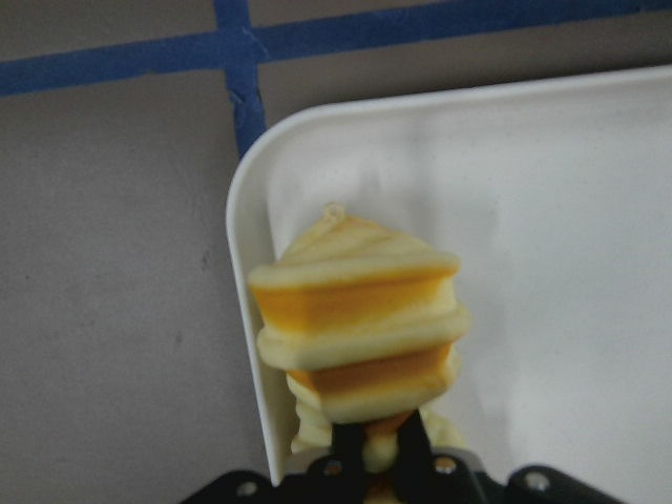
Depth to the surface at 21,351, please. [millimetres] 178 millimetres.
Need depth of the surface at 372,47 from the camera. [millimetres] 144 millimetres.
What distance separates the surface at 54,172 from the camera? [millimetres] 158 millimetres.
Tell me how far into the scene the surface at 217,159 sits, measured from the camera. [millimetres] 155 millimetres.
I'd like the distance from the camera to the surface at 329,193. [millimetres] 155 millimetres.
